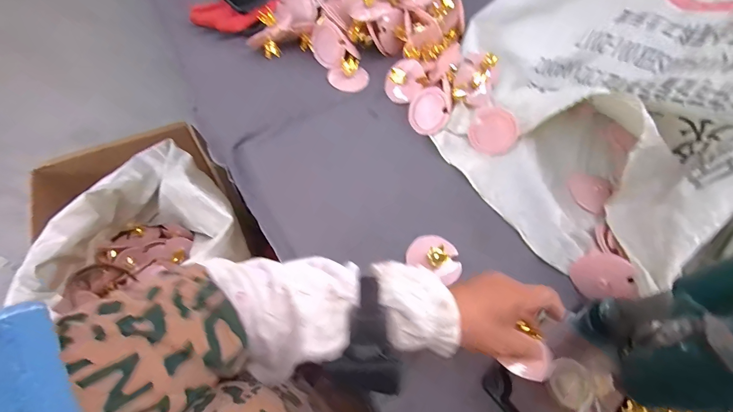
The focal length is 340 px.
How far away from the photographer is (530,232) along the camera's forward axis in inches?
20.19

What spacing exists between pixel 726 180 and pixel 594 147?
22.3 cm

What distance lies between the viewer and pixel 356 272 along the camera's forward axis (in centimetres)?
32.9

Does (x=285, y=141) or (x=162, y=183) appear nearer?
(x=285, y=141)

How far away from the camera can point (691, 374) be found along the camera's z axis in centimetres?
24.6

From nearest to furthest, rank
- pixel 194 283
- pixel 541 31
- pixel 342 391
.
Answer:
pixel 194 283, pixel 342 391, pixel 541 31

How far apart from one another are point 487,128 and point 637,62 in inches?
11.25

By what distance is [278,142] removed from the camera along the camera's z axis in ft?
1.78

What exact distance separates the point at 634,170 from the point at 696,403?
13.63 inches

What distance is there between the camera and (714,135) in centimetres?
48.1

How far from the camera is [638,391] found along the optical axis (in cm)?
29.2

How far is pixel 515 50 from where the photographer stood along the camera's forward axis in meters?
0.69

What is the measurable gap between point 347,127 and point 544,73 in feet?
1.38

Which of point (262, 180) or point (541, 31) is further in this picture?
point (541, 31)

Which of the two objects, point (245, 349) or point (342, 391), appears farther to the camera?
point (342, 391)

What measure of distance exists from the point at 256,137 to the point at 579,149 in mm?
567

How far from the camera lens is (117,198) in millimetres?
726

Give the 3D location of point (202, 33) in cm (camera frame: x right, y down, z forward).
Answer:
(-31.2, -32.7, 64.4)

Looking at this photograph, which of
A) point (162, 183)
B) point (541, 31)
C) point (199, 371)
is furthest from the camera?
point (162, 183)

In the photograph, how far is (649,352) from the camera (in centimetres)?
28.7

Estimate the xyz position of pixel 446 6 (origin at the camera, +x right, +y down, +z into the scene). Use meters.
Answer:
(0.154, -0.386, 0.656)

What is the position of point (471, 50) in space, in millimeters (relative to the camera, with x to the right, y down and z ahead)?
(212, -313, 683)

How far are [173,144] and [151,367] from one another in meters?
0.72
